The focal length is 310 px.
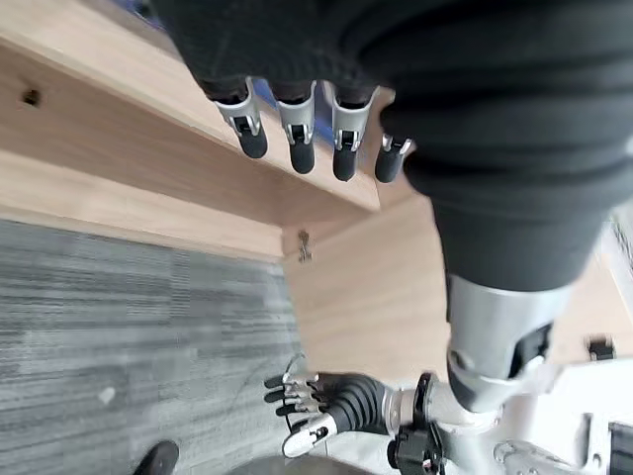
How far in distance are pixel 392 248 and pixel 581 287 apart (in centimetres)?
35.8

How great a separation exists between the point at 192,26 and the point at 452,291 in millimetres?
88

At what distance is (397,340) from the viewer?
0.753m

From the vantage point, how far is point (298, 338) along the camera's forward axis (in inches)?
38.27

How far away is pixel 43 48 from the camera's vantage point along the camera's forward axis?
313mm

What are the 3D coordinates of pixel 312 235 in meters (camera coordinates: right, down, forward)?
(-0.033, -0.054, 0.907)

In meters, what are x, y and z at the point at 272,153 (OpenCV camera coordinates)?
(-0.088, -0.172, 0.534)

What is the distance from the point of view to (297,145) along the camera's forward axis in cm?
17.8

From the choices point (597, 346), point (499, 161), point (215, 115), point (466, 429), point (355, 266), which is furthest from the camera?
point (355, 266)

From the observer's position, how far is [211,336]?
30.66 inches

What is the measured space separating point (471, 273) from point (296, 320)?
923 mm

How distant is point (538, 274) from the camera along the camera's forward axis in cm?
6.6

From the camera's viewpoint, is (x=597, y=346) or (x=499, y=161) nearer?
(x=499, y=161)

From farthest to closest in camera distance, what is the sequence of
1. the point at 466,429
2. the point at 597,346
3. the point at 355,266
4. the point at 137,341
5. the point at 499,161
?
the point at 355,266
the point at 137,341
the point at 597,346
the point at 466,429
the point at 499,161

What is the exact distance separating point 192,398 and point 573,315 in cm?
78.0

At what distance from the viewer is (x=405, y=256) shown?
28.74 inches

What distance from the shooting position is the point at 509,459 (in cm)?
24.2

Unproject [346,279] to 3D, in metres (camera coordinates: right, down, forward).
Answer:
(0.064, 0.071, 0.836)

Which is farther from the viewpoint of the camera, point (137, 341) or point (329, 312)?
point (329, 312)

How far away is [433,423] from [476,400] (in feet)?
0.591

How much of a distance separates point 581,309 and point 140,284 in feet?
2.887

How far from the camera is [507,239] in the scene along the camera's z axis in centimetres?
6.2

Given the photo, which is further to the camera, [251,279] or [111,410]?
[251,279]
